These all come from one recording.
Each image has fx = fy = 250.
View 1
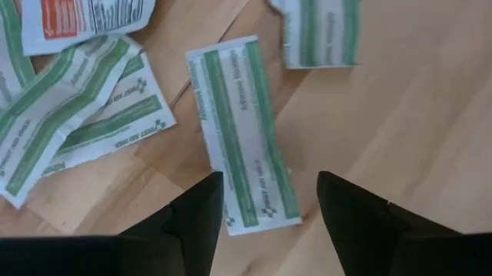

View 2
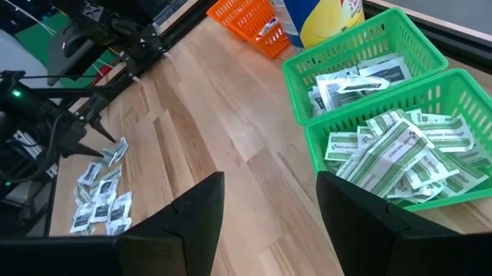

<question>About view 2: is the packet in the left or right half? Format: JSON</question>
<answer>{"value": "left"}</answer>
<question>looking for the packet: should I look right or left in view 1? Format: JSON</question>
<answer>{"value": "left"}</answer>
